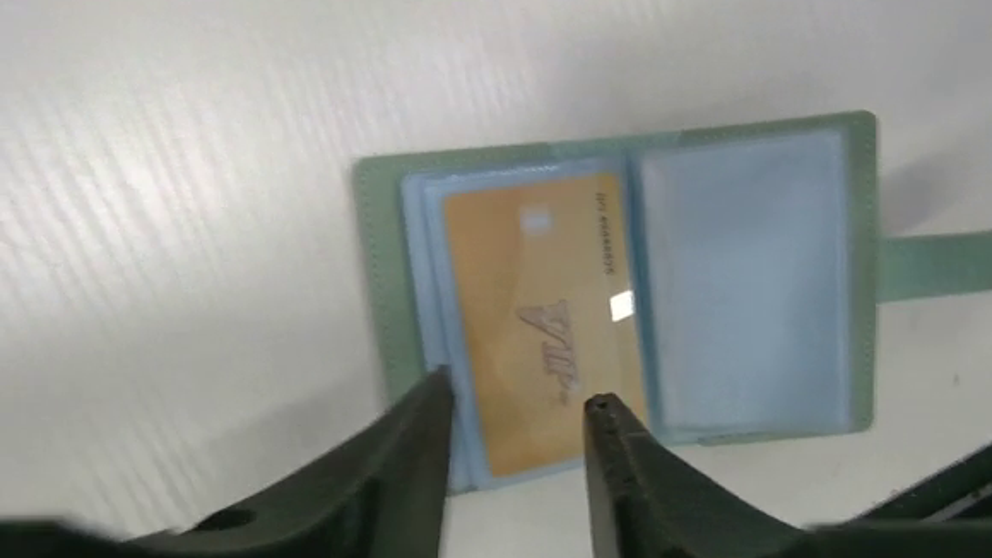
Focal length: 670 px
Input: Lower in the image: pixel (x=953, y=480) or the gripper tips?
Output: pixel (x=953, y=480)
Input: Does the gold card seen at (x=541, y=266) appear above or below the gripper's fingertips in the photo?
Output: above
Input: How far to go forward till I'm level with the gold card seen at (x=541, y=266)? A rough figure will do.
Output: around 6 centimeters
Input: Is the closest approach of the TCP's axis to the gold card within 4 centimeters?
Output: yes
